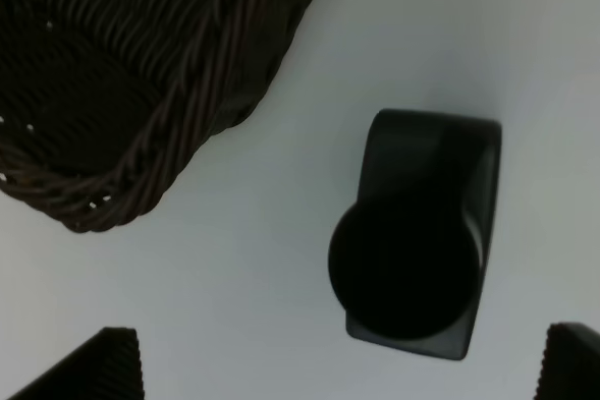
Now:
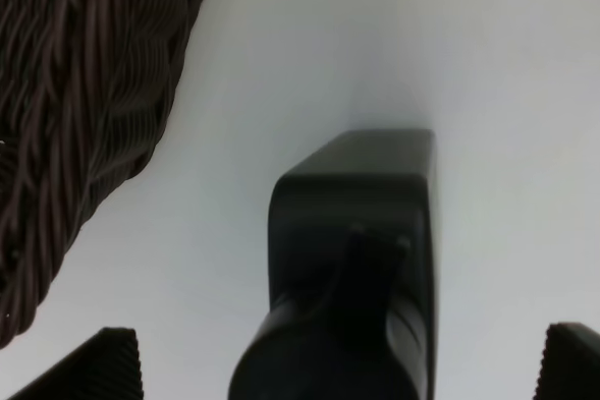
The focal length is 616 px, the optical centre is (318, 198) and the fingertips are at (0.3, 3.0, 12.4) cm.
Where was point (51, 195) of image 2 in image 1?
[197, 100]
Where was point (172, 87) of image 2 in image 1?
[281, 56]
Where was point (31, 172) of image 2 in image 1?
[186, 79]
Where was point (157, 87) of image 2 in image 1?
[273, 50]
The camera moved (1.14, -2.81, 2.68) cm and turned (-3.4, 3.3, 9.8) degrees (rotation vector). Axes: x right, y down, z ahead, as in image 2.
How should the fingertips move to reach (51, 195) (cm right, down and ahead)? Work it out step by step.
Same point in image 1: (197, 100)
Lens distortion: small
Corrected for the turn = (197, 100) rotated by (3.4, -3.3, -9.8) degrees = (140, 86)
Parallax in y = 86 - 195 = -109 px
Pixels from centre = 86 - 198 = -112 px
Depth = (focal length * move down - pixels from centre * move ahead) / parallax = (616 * (-2.81) - (-112) * 2.68) / (-109) = (-1730.96 - (-300.16)) / (-109) = -1430.8 / (-109) = 13.1 cm
Right of the camera = (x - centre x) * depth / focal length = (51 - 318) * 13.1 / 616 = -5.7 cm
Down from the camera = (y - centre y) * depth / focal length = (195 - 198) * 13.1 / 616 = -0.1 cm
From the fingertips = (right, down, depth) - fingertips = (-5.7, -0.1, 13.1) - (0.3, 3.0, 12.4) = (-6.0, -3.1, 0.7) cm
If I closed now, would that point be between the fingertips? no
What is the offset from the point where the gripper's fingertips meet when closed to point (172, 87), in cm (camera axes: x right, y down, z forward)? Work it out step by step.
Same point in image 1: (281, 56)
Lens distortion: small
Corrected for the turn = (281, 56) rotated by (3.4, -3.3, -9.8) degrees = (217, 28)
Parallax in y = 28 - 87 = -59 px
Pixels from centre = 28 - 198 = -170 px
Depth = (focal length * move down - pixels from centre * move ahead) / parallax = (616 * (-2.81) - (-170) * 2.68) / (-59) = (-1730.96 - (-455.6)) / (-59) = -1275.36 / (-59) = 21.6 cm
Right of the camera = (x - centre x) * depth / focal length = (172 - 318) * 21.6 / 616 = -5.1 cm
Down from the camera = (y - centre y) * depth / focal length = (87 - 198) * 21.6 / 616 = -3.9 cm
From the fingertips = (right, down, depth) - fingertips = (-5.1, -3.9, 21.6) - (0.3, 3.0, 12.4) = (-5.4, -6.9, 9.2) cm
If I closed now, would that point be between the fingertips? no
